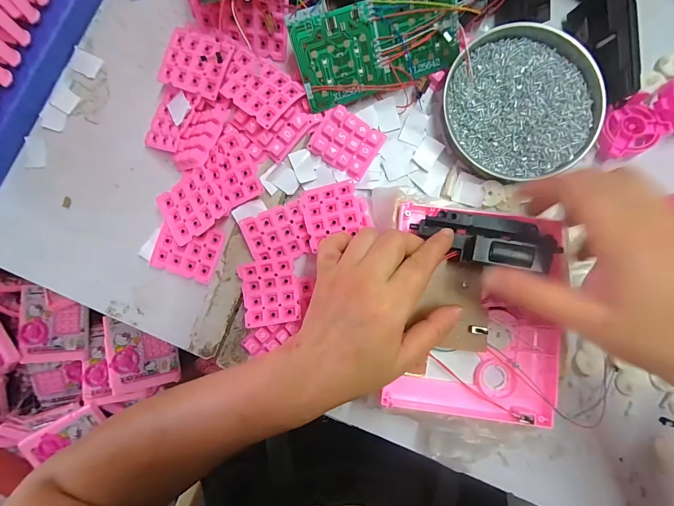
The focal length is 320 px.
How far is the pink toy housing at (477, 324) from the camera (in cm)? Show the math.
Edges: (486, 212), (466, 417)
Real size ≈ 16.5 cm
Apparent size = sqrt((486 - 466)^2 + (417 - 212)^2) = 206 px
Depth = focal length * real size / apparent size = 320 * 16.5 / 206 = 25.6 cm
